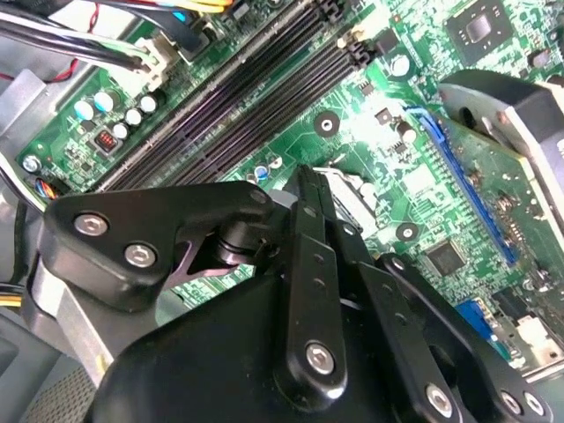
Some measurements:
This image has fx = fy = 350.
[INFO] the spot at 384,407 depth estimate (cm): 6.8
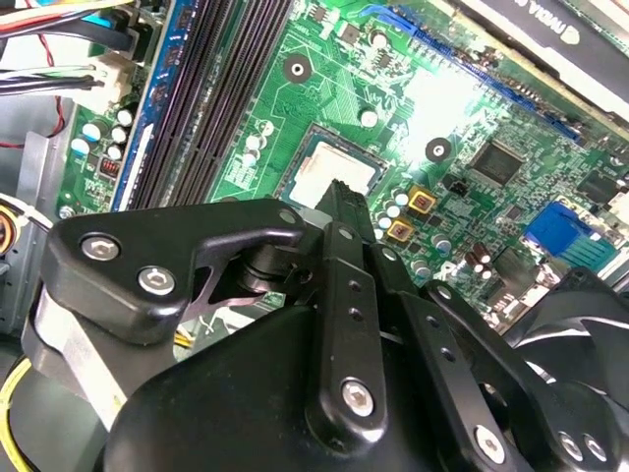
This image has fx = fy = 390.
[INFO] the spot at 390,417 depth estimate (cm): 7.0
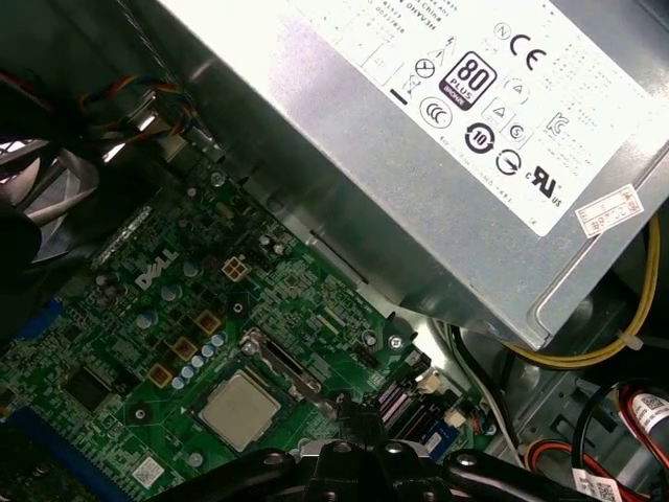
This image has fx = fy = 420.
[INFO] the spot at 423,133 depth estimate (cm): 8.9
